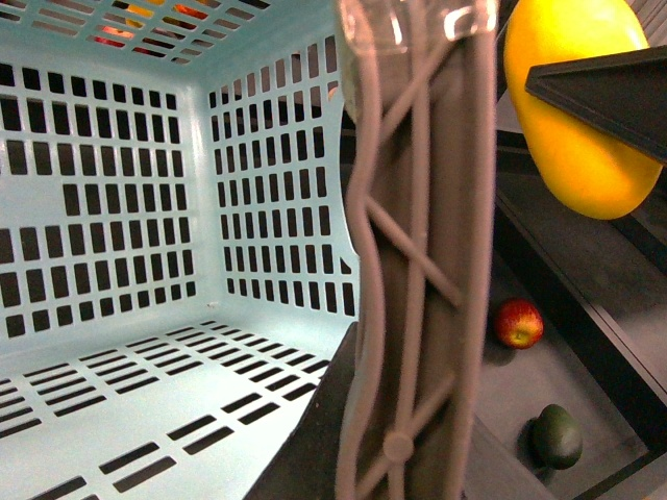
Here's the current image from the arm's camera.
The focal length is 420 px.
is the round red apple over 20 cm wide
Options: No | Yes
No
